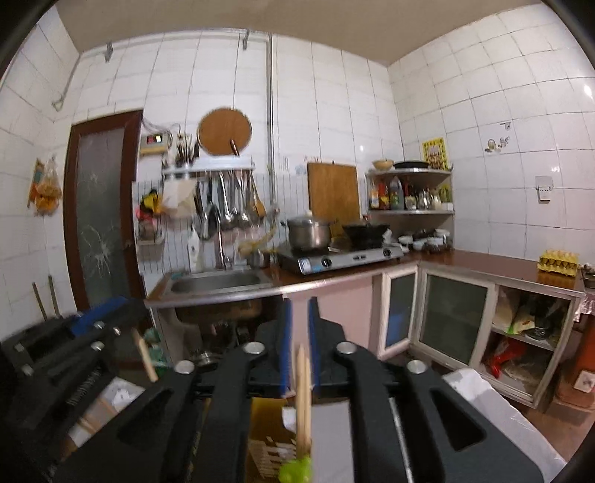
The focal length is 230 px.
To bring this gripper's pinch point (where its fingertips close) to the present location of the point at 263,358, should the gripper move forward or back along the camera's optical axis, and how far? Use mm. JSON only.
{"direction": "back", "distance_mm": 56}

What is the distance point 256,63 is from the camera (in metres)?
1.344

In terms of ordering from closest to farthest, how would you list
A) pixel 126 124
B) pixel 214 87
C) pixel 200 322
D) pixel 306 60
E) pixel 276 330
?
pixel 276 330 → pixel 200 322 → pixel 126 124 → pixel 214 87 → pixel 306 60

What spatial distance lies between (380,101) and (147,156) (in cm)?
204.7

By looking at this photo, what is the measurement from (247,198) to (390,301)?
1.079 metres

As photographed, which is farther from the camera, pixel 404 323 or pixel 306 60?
pixel 306 60

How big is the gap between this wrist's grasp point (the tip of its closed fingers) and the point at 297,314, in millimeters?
972

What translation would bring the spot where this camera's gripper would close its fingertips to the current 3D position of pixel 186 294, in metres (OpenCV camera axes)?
(-0.474, 0.175, 0.740)

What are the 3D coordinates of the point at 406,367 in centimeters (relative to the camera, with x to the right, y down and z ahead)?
(3.7, 4.2, 6.3)

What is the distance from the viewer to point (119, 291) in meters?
1.168

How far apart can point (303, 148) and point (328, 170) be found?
25.0 cm

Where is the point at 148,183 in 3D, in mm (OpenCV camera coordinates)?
(-945, -381, 1182)

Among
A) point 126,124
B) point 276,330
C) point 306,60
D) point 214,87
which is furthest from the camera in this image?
point 306,60

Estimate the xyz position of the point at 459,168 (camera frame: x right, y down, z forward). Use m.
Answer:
(1.277, -0.601, 1.416)

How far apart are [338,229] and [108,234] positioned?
5.203 feet

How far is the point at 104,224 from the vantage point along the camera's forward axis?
3.600 ft

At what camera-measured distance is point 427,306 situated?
50.01 inches

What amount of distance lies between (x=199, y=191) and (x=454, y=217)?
1.878 m

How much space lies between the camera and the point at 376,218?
179.1 cm

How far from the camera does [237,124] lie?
1.342 metres

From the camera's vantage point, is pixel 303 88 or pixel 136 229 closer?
pixel 136 229

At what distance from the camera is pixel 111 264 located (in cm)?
113.9

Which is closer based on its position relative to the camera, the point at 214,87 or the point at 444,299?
the point at 444,299

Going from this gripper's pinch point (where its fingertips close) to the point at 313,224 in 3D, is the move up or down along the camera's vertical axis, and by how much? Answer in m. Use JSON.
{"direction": "up", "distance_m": 0.140}

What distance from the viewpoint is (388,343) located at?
4.271ft

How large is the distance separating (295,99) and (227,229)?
1.108 metres

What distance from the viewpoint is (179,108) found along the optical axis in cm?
119.2
